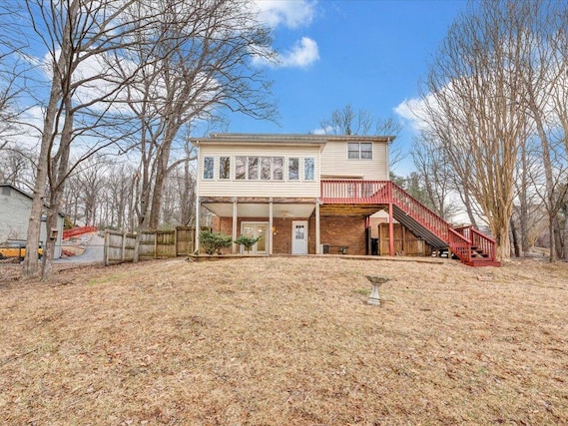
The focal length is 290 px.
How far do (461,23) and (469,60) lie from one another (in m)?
1.81

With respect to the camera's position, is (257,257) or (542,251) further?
(542,251)

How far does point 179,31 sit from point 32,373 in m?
7.00

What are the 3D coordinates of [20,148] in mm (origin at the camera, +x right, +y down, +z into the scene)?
(-10088, -2489, 11680)

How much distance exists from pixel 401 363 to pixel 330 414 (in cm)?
135

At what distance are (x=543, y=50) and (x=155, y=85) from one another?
49.2 ft

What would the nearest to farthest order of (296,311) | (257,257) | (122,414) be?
(122,414) → (296,311) → (257,257)

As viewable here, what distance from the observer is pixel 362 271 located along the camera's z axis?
8.64 m

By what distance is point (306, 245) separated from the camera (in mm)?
16070

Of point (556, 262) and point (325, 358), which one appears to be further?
point (556, 262)

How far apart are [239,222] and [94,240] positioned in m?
24.9

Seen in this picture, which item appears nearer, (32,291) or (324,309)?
(324,309)

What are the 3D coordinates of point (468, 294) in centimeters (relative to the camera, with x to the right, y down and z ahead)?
(445, 197, 688)

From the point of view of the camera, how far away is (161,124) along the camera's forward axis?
46.6 feet

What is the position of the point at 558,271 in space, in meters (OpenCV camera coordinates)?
(9.86, 2.11, 10.13)

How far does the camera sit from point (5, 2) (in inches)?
212

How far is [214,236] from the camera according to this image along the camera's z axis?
1157 centimetres

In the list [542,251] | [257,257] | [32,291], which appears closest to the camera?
[32,291]

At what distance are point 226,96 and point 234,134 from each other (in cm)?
819

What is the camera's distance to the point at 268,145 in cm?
1336

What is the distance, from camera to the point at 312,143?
13.2 metres

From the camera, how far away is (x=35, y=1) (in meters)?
5.65

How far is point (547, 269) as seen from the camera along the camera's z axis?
10.5m
